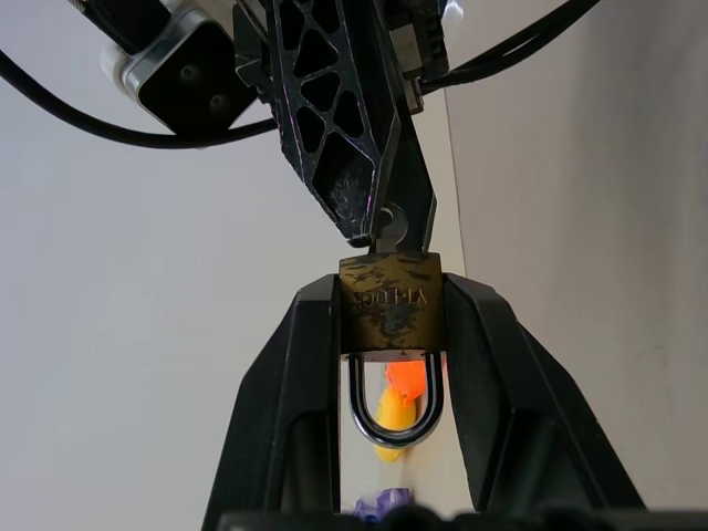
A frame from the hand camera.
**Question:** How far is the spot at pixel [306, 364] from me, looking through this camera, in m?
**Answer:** 0.067

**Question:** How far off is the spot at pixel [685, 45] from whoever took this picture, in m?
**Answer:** 0.173

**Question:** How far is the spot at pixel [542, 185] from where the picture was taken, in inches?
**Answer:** 10.7

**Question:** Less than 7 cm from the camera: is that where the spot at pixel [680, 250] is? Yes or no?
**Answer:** No

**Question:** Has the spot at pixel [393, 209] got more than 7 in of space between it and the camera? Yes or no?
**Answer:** No

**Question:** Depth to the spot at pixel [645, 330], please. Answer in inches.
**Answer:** 6.9

